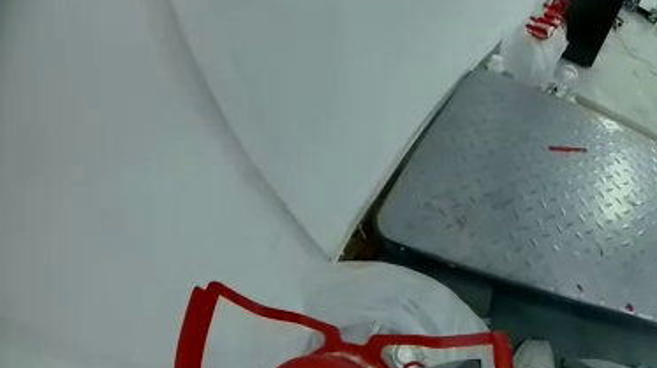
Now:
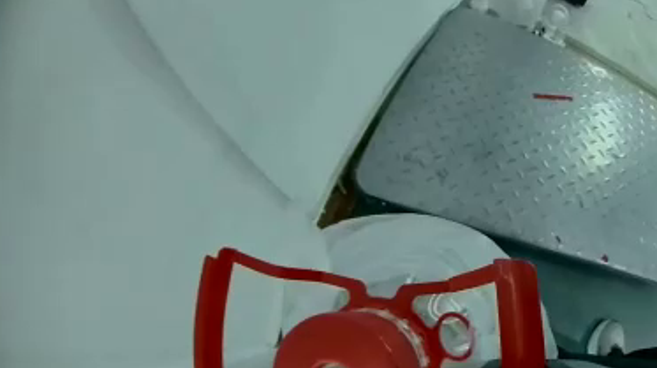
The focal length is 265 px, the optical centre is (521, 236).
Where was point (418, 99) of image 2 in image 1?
[439, 151]
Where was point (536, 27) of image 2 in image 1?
[548, 87]
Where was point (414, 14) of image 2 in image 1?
[437, 73]
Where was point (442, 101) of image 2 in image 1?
[463, 153]
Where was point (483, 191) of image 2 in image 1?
[502, 238]
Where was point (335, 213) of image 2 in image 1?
[355, 256]
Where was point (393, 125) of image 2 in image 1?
[415, 175]
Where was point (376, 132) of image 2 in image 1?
[398, 181]
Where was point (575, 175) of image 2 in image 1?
[593, 222]
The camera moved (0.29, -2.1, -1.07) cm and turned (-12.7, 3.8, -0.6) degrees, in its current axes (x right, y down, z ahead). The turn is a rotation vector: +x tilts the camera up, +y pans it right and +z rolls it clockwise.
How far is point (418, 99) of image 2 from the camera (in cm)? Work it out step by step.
Same point in image 1: (439, 151)
Lens distortion: too large to triangulate
Estimated depth ~ 52.7 cm
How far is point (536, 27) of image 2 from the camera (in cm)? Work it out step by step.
Same point in image 1: (548, 87)
Lens distortion: too large to triangulate
Estimated depth ~ 108.7 cm
